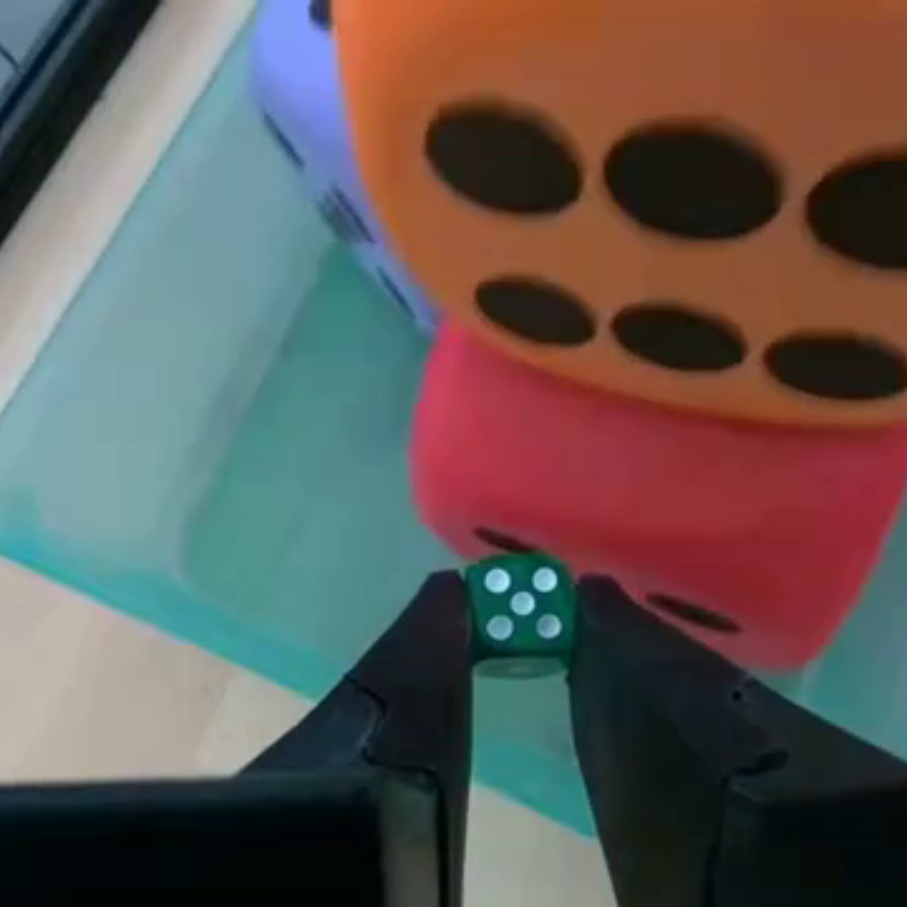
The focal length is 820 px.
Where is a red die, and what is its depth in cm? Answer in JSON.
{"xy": [721, 512], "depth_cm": 11.6}
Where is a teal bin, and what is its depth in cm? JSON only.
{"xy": [190, 479], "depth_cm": 23.9}
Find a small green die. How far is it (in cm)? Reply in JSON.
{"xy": [520, 583], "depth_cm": 10.1}
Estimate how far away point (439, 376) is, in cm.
13.2
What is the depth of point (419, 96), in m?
0.069
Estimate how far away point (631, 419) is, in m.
0.118
